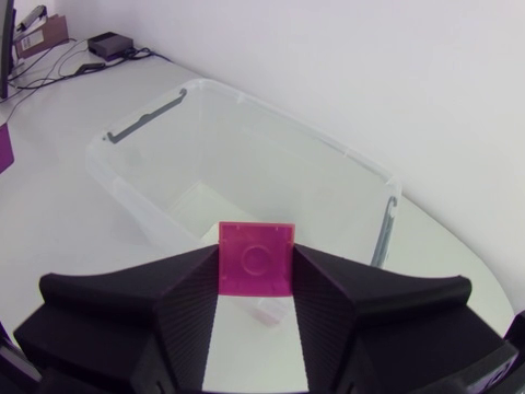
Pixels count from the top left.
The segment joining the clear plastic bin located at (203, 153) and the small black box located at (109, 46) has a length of 69 cm.
